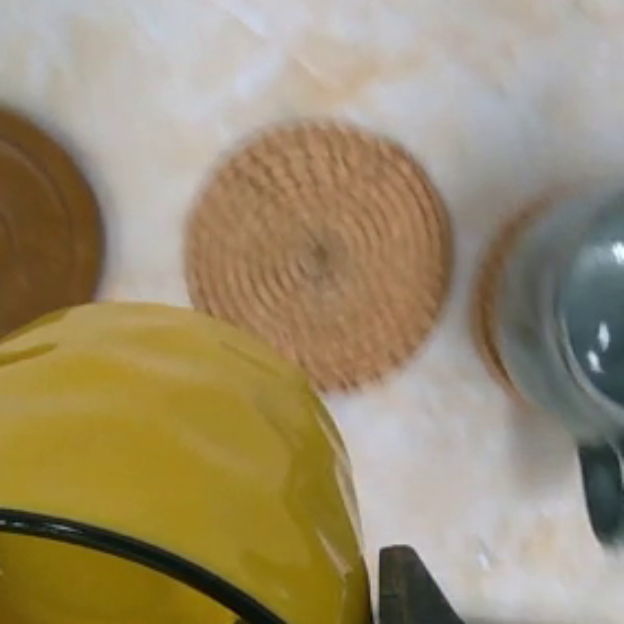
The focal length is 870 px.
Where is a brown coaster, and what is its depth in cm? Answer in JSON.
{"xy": [318, 243], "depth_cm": 34.5}
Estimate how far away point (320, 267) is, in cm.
34.5
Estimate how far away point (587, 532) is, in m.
0.367
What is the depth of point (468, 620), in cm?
36.8
